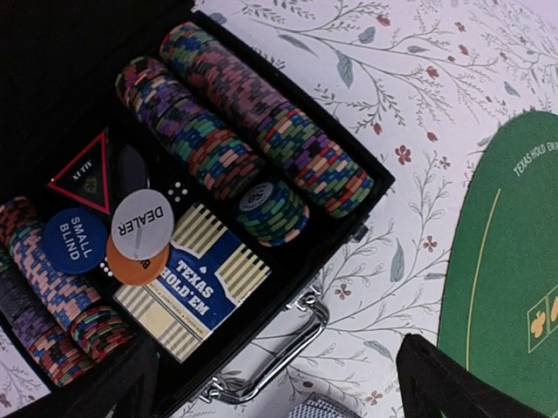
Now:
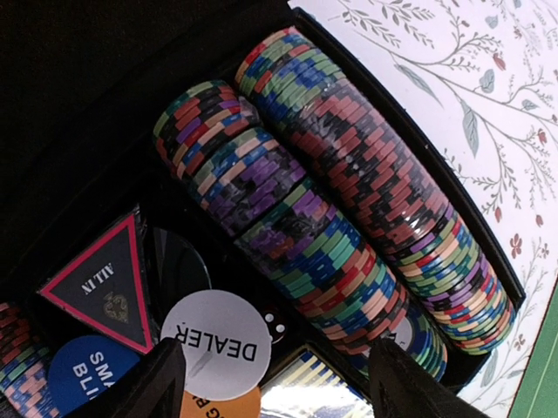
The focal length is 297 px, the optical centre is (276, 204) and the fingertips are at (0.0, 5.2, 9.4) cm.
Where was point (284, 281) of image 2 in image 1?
[177, 150]
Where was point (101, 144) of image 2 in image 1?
[88, 94]
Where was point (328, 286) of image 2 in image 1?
[198, 147]
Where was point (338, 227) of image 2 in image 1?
[206, 117]
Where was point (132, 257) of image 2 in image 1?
[102, 155]
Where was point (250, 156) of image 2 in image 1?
[159, 87]
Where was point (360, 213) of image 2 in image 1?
[227, 114]
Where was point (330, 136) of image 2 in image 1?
[203, 73]
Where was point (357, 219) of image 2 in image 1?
[227, 118]
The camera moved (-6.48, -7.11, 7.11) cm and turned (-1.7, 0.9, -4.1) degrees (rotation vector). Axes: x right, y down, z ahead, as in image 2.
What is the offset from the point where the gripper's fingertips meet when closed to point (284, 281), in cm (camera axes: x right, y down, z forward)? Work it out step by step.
In image 1: (177, 150)
Lens distortion: small
Without the rotation = (177, 150) rotated by (1.7, -0.9, 4.1) degrees = (176, 133)
Shift in y = 133 − 281 = -148 px
Pixels from centre = 133 − 204 = -71 px
Depth = (focal length × move down − pixels from centre × move ahead) ÷ shift = (297 × (-7.11) − (-71) × 7.11) ÷ (-148) = (-2111.67 − (-504.81)) ÷ (-148) = -1606.86 ÷ (-148) = 10.9 cm
Right of the camera = (x − centre x) × depth ÷ focal length = (284 − 276) × 10.9 ÷ 297 = 0.3 cm
Down from the camera = (y − centre y) × depth ÷ focal length = (281 − 204) × 10.9 ÷ 297 = 2.8 cm
Offset = (right, down, depth) − fingertips = (0.3, 2.8, 10.9) − (0.0, 5.2, 9.4) = (0.3, -2.4, 1.5) cm
Is that point where the fingertips would close? no
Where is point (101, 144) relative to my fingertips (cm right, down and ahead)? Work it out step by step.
In image 1: (88, 94)
Lens distortion: too large to triangulate
Depth by eye ≈ 9.8 cm
Right of the camera ≈ -6.7 cm
Down from the camera ≈ -2.3 cm
Offset = (right, down, depth) − fingertips = (-6.7, -2.3, 9.8) − (0.0, 5.2, 9.4) = (-6.7, -7.5, 0.4) cm
Is that point where the fingertips would close? no
